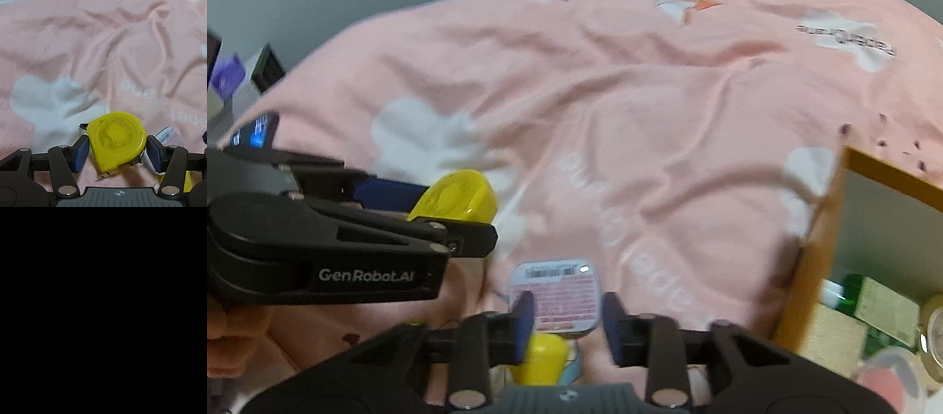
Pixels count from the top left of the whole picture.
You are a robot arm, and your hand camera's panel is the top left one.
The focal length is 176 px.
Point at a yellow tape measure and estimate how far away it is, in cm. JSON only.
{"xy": [116, 140], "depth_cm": 14.2}
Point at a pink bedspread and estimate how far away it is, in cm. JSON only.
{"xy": [95, 46], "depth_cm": 24.3}
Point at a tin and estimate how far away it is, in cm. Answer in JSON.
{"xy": [168, 135], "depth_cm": 21.7}
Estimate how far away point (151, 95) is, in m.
0.24
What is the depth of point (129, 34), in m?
0.28
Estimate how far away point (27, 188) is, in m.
0.06
